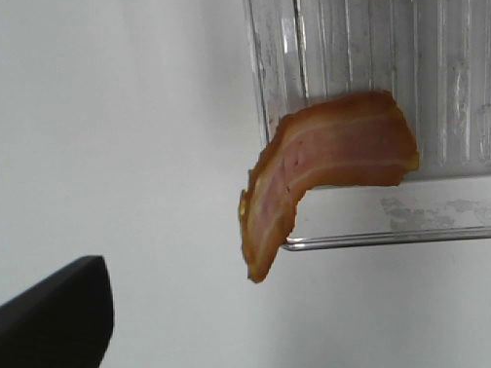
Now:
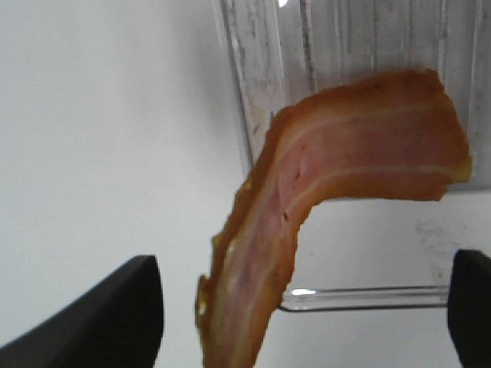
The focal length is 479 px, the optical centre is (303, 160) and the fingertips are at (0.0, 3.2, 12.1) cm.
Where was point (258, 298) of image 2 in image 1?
[272, 230]
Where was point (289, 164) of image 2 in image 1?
[291, 153]
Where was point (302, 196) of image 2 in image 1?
[299, 179]
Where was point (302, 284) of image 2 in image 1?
[299, 235]
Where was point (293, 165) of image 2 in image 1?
[293, 154]
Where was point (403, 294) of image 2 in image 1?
[370, 237]
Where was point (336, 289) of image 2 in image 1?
[323, 237]
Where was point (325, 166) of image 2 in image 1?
[316, 160]
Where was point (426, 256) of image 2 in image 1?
[387, 216]
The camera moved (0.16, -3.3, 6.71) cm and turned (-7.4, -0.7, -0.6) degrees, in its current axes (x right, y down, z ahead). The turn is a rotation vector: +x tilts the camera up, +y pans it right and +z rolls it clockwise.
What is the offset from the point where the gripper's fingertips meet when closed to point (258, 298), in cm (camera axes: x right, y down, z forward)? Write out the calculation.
In image 1: (272, 230)
Lens distortion: small
With the camera's turn undone = (272, 230) rotated by (7.4, 0.7, 0.6) degrees = (278, 167)
Parallax in y = 167 - 298 = -131 px
Pixels from centre = 167 - 160 = 7 px
Depth = (focal length × move down - pixels from centre × move ahead) / parallax = (479 × (-3.3) - 7 × 6.71) / (-131) = (-1580.7 - 46.97) / (-131) = -1627.67 / (-131) = 12.4 cm
Right of the camera = (x - centre x) × depth / focal length = (258 - 303) × 12.4 / 479 = -1.2 cm
Down from the camera = (y - centre y) × depth / focal length = (298 - 160) × 12.4 / 479 = 3.6 cm
From the fingertips = (right, down, depth) - fingertips = (-1.2, 3.6, 12.4) - (0.0, 3.2, 12.1) = (-1.2, 0.4, 0.3) cm
Between the fingers? yes
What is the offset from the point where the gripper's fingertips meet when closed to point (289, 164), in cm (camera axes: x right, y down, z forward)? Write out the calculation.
In image 1: (291, 153)
Lens distortion: small
With the camera's turn undone = (291, 153) rotated by (7.4, 0.7, 0.6) degrees = (297, 91)
Parallax in y = 91 - 164 = -73 px
Pixels from centre = 91 - 160 = -69 px
Depth = (focal length × move down - pixels from centre × move ahead) / parallax = (479 × (-3.3) - (-69) × 6.71) / (-73) = (-1580.7 - (-462.99)) / (-73) = -1117.71 / (-73) = 15.3 cm
Right of the camera = (x - centre x) × depth / focal length = (289 - 303) × 15.3 / 479 = -0.4 cm
Down from the camera = (y - centre y) × depth / focal length = (164 - 160) × 15.3 / 479 = 0.1 cm
From the fingertips = (right, down, depth) - fingertips = (-0.4, 0.1, 15.3) - (0.0, 3.2, 12.1) = (-0.4, -3.1, 3.2) cm
Between the fingers? no
